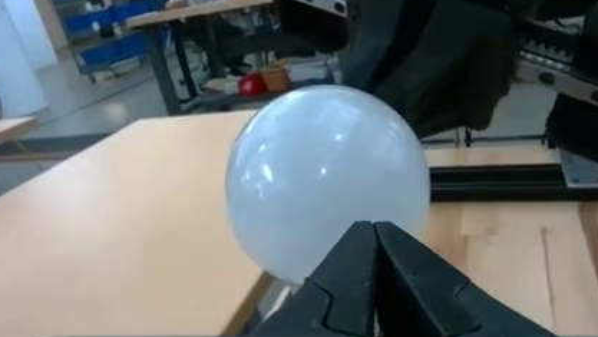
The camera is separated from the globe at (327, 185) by 12.0 cm.
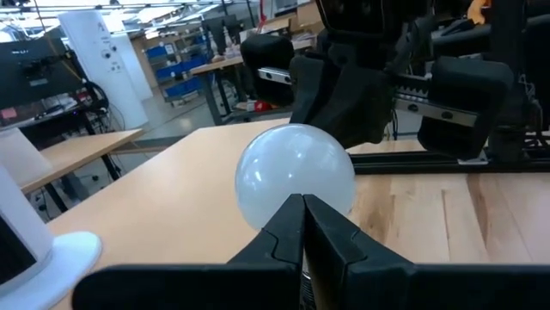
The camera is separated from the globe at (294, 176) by 13.2 cm.
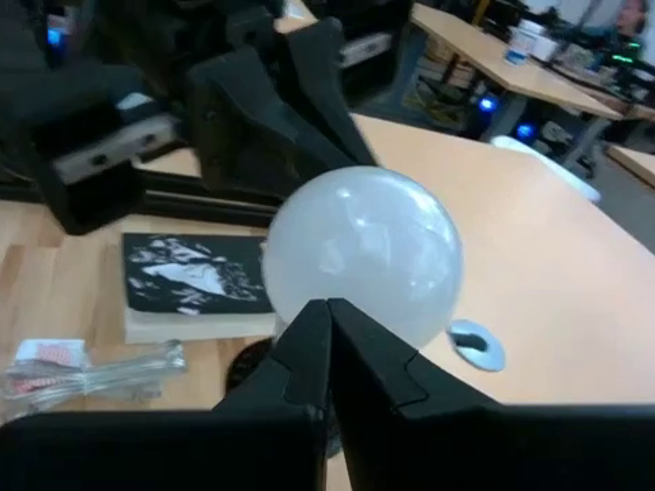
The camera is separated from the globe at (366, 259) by 12.2 cm.
